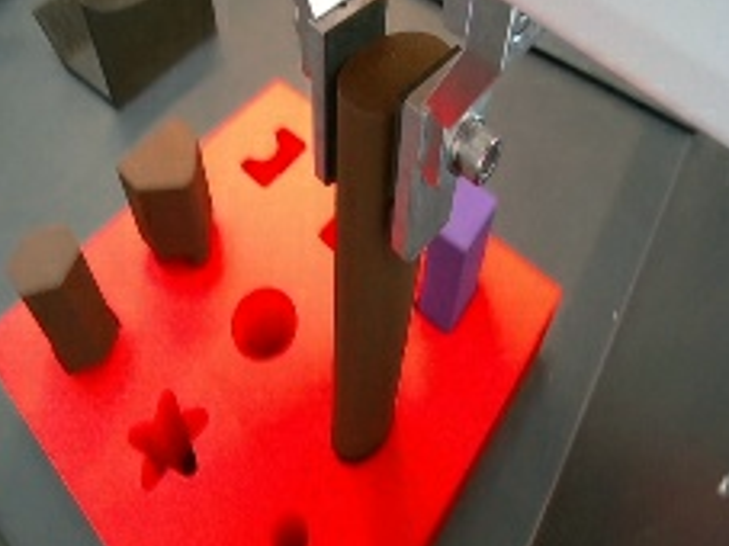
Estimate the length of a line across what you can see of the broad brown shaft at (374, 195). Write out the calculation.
True span ≈ 14.8 cm
Opposite edges: (337, 453), (397, 37)
Span in the image = √((397 - 337)² + (453 - 37)²) = 420 px
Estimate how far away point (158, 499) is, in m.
0.229
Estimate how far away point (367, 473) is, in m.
0.235
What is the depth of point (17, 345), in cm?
26.8
